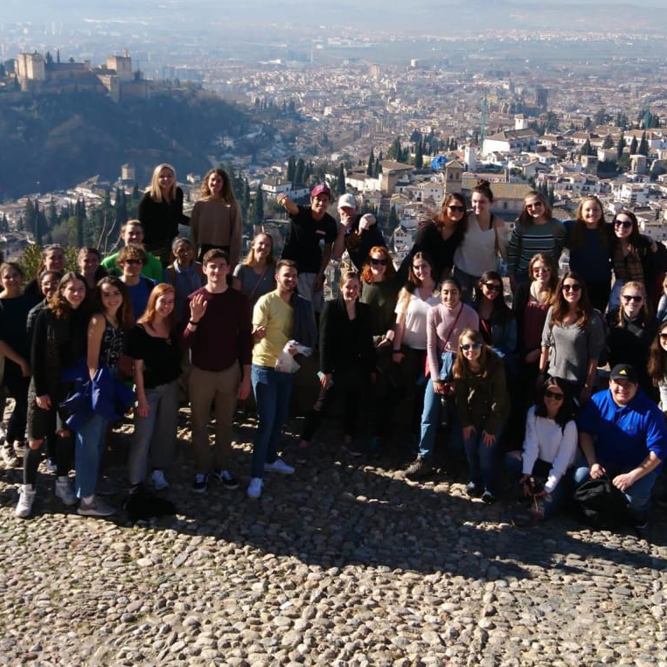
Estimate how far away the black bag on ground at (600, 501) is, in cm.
420.7
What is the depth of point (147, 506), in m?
4.23
